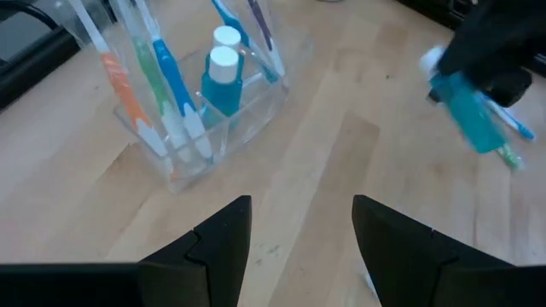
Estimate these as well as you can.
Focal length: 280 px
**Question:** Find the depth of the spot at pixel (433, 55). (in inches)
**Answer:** 8.6 inches

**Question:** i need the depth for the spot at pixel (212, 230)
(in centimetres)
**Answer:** 7.4 centimetres

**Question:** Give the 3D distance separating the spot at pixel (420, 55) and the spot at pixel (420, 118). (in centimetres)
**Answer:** 12.8 centimetres

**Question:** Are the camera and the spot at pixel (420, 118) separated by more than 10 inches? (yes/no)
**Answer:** yes

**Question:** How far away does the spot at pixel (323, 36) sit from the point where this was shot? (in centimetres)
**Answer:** 40.0 centimetres

